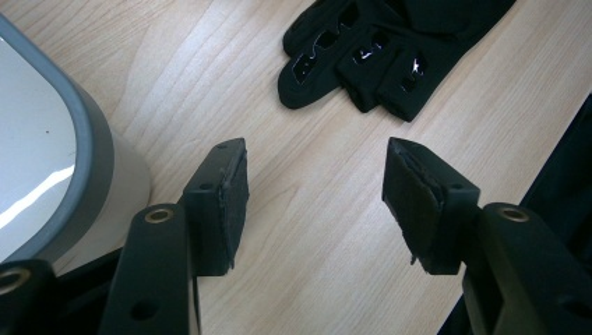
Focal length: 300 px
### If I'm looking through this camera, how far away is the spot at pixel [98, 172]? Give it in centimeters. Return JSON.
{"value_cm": 9.1}

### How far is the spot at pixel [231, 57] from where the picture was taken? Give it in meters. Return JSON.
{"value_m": 0.192}

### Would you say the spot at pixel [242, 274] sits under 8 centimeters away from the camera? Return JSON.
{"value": false}

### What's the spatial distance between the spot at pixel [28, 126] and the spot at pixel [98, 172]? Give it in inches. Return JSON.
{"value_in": 4.5}

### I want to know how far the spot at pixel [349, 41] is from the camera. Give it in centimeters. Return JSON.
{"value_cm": 19.0}

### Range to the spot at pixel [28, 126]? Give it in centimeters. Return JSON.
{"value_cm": 16.2}

